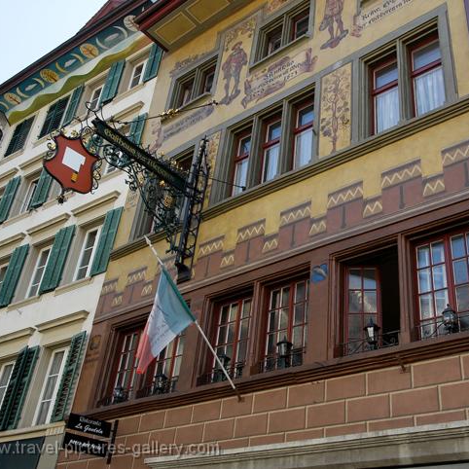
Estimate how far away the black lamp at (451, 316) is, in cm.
775.0
